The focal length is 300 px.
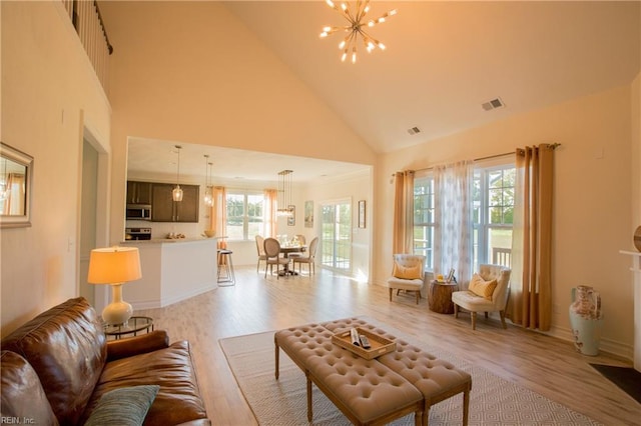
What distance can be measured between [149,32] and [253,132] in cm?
206

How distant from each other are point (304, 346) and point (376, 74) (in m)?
4.16

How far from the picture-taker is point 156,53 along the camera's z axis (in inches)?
179

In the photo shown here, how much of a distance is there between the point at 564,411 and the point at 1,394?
3.30 metres

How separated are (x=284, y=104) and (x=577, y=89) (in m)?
4.21

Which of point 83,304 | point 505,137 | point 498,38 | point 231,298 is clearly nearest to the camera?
point 83,304

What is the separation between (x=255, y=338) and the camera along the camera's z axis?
141 inches

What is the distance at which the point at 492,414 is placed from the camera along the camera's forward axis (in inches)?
87.4

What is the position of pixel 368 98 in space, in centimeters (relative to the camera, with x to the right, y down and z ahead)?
(84, -202, 526)

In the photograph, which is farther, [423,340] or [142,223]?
[142,223]

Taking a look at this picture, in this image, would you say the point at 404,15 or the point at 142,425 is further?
the point at 404,15

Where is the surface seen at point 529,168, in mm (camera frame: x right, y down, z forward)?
(2757, -589, 3939)

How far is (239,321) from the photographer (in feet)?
13.8

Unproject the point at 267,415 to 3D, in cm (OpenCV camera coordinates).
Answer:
(-39, 149, 219)

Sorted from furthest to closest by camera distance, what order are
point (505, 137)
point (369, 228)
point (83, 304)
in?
point (369, 228)
point (505, 137)
point (83, 304)

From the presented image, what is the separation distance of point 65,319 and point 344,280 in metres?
5.86

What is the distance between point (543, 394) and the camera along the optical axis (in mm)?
2480

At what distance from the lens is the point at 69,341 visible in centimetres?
160

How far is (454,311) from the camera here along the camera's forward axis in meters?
4.56

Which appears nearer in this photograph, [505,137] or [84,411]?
[84,411]

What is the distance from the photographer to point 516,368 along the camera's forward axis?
2.91 metres

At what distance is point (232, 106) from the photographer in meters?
5.02

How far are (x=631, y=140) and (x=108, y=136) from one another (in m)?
6.32
